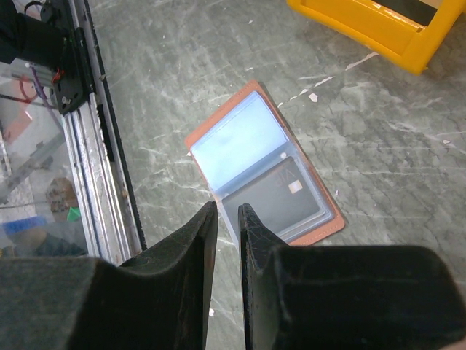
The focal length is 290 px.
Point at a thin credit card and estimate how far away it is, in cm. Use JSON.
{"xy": [280, 197], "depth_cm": 25.5}
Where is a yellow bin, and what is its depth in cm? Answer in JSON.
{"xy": [408, 43], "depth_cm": 17.8}
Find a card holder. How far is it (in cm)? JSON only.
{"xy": [251, 162], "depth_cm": 27.3}
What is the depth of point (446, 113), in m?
0.20
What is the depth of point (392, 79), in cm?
22.0
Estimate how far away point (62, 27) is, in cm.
44.6
